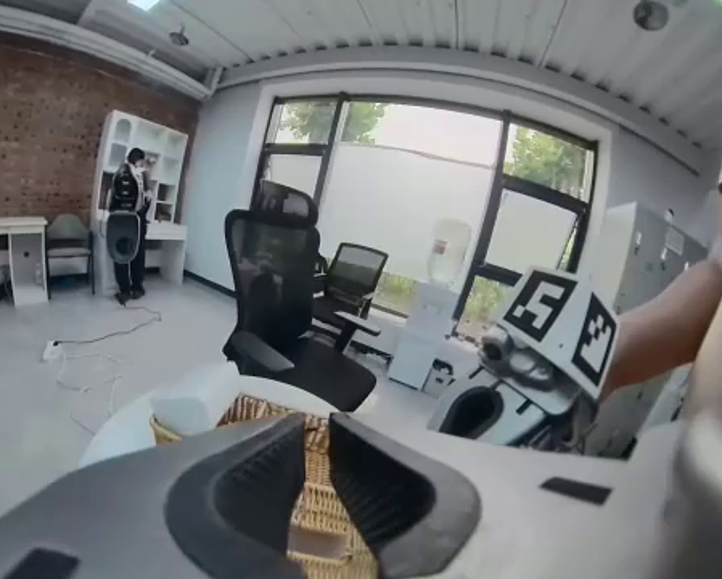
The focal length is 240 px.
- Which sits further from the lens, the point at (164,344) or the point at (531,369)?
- the point at (164,344)
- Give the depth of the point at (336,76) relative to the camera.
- 6.8 feet
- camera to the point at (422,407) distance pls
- 6.1 feet
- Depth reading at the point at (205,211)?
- 9.1 feet
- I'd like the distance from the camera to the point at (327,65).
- 6.5 feet
